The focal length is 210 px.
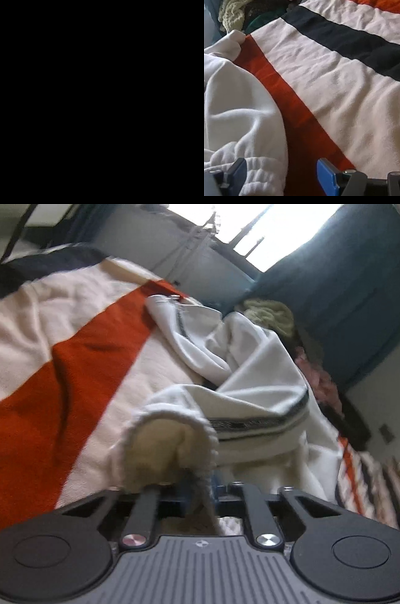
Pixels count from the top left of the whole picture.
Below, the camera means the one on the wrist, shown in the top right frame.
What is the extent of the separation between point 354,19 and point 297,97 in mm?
300

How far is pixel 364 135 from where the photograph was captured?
0.695ft

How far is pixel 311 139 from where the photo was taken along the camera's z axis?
0.786 ft

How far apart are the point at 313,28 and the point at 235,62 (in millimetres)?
239

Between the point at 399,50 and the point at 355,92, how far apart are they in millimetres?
123

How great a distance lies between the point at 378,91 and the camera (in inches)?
9.91

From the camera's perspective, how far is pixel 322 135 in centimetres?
23.8

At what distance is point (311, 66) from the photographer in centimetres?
39.0

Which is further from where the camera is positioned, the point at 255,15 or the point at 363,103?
the point at 255,15

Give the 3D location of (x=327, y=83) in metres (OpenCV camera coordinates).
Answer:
(0.039, -0.021, 0.313)

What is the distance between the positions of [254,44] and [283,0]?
83.4cm

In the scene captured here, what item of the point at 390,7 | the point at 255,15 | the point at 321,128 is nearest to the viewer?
the point at 321,128

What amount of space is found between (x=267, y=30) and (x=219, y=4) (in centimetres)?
108.2

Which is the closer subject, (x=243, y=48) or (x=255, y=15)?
(x=243, y=48)

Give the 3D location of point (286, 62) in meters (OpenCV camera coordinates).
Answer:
(-0.033, -0.078, 0.449)

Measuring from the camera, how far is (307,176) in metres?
0.203

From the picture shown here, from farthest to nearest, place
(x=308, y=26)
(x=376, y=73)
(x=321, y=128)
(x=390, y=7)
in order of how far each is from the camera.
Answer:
(x=308, y=26), (x=390, y=7), (x=376, y=73), (x=321, y=128)

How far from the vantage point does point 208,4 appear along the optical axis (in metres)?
1.407

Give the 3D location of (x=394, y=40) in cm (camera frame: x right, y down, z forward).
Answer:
(17.1, -10.6, 35.0)

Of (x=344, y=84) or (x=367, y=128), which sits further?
(x=344, y=84)

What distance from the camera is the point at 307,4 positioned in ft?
2.239

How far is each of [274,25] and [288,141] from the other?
511 millimetres

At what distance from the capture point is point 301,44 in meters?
0.494
